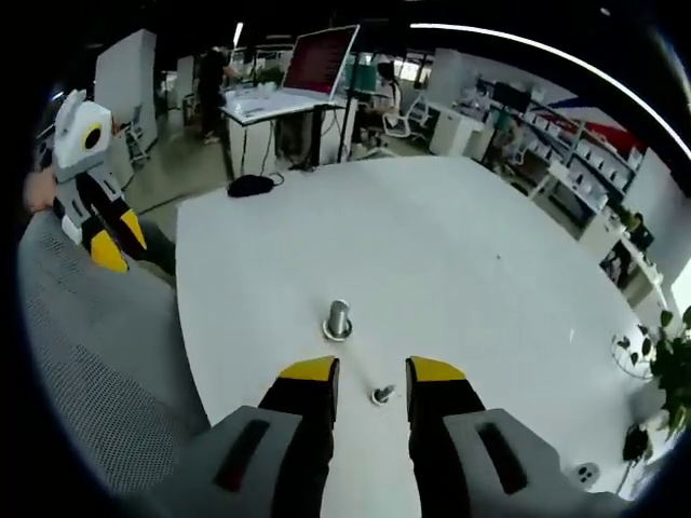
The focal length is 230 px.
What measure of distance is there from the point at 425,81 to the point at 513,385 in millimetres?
5417

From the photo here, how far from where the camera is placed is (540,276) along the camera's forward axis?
0.437 meters

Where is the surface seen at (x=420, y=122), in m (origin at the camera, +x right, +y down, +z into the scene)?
(0.898, -2.179, 3.106)

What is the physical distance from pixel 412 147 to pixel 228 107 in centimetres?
306.9

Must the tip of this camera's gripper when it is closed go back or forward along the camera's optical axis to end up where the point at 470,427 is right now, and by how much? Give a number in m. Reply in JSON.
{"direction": "back", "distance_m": 0.079}

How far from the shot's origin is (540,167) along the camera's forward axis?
334.7cm

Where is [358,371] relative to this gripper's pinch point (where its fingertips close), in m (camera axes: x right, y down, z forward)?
(-0.018, 0.080, 0.124)

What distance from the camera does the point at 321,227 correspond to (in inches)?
16.64

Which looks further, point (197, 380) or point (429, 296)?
point (429, 296)

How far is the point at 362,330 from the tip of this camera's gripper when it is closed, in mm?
168

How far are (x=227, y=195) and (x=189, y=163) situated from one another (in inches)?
118.66

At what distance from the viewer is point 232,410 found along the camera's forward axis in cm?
18.4

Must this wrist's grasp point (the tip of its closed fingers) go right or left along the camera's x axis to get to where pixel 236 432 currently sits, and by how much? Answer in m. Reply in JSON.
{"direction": "left", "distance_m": 0.049}

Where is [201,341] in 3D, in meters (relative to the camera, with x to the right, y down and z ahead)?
(-0.214, 0.109, 0.230)

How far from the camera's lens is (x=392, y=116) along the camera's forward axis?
2.012 m

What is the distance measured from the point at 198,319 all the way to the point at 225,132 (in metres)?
4.210

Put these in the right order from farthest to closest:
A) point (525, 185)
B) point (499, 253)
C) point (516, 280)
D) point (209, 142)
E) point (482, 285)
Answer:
point (525, 185) → point (209, 142) → point (499, 253) → point (516, 280) → point (482, 285)

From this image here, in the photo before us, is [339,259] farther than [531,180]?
No

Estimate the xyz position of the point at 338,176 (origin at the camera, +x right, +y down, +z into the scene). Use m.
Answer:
(-0.068, -0.220, 0.579)

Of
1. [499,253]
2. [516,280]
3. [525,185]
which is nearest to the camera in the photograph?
[516,280]

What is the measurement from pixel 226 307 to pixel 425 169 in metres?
0.712

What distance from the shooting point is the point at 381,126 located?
2.160 m

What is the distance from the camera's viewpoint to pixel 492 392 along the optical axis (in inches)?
9.59

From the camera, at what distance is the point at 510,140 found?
3070 mm

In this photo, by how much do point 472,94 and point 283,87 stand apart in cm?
467.0

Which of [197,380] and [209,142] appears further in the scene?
[209,142]

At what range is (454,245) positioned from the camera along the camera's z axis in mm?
451
